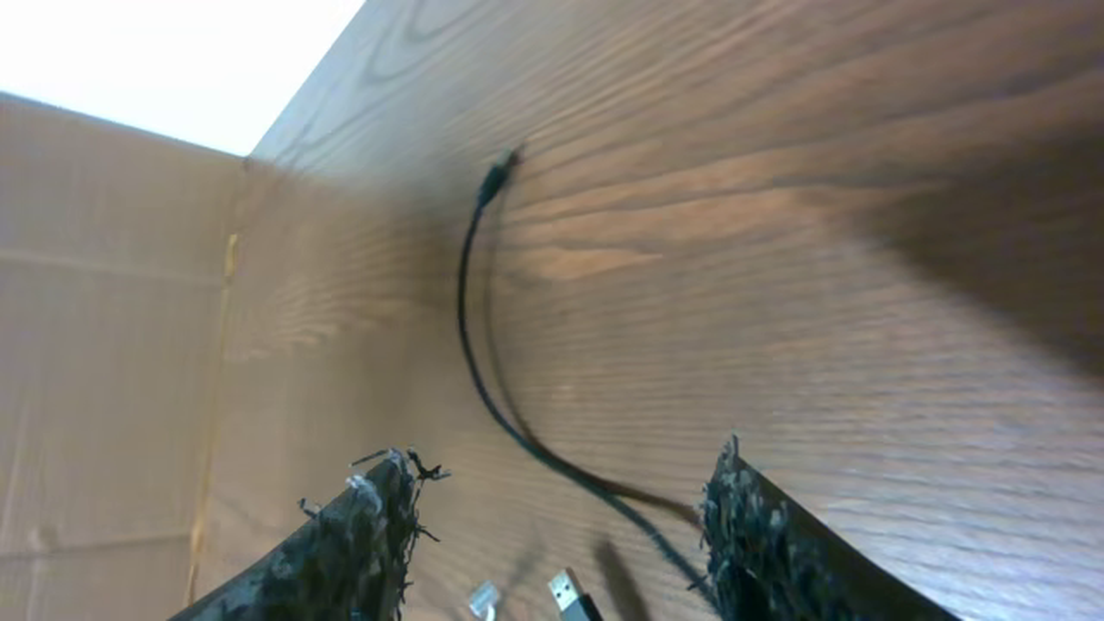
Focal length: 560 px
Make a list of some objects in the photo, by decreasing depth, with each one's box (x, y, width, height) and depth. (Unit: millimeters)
cardboard box: [0, 95, 242, 526], 813 mm
metal connector: [549, 568, 34, 44], 243 mm

